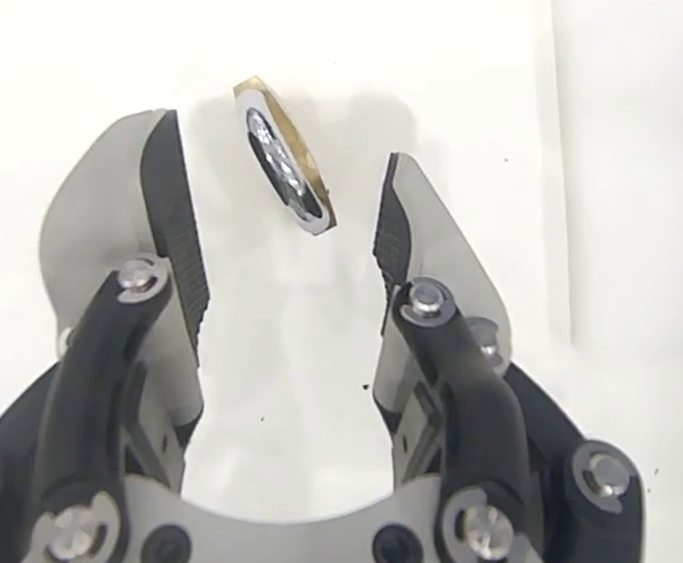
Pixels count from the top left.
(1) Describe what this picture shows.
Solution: An open two-fingered gripper in black and grey reaches toward a small object with a shiny silver face and a gold-coloured edge, lying on a white surface.
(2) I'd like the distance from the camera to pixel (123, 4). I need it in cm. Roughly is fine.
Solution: 16 cm
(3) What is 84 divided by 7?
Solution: 84 divided by 7 is 12.
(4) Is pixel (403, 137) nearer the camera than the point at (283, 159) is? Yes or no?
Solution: no
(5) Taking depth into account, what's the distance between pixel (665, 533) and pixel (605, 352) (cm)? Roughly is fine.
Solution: 8 cm
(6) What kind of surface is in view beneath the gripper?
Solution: A plain white surface
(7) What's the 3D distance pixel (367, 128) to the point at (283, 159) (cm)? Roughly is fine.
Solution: 4 cm
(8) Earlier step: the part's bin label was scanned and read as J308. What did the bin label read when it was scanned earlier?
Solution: The bin label read J308.
